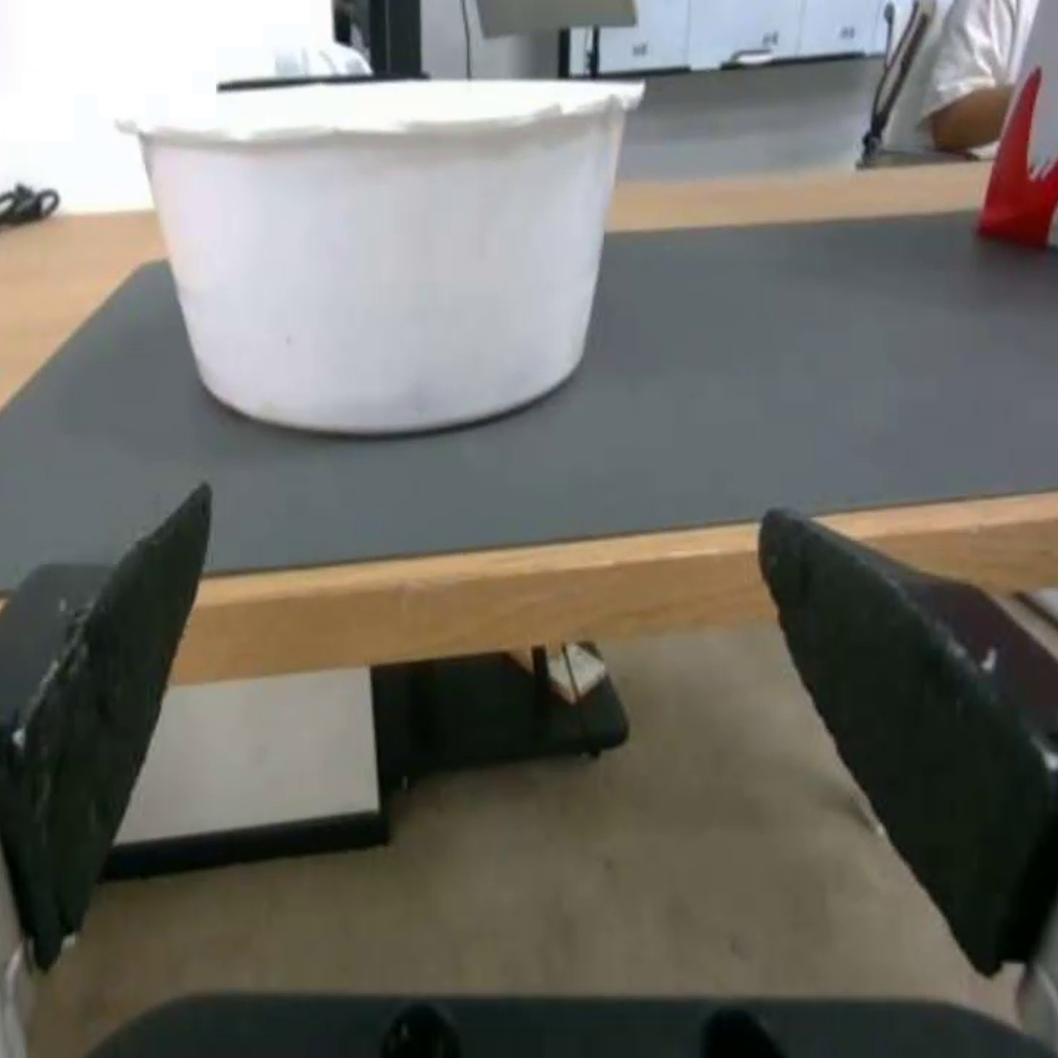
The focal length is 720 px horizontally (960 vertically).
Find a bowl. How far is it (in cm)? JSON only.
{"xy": [385, 268], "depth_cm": 26.1}
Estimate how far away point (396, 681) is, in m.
1.33
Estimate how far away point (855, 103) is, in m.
2.98
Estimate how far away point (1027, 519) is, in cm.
24.5
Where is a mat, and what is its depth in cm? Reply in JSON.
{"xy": [826, 366], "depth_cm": 34.8}
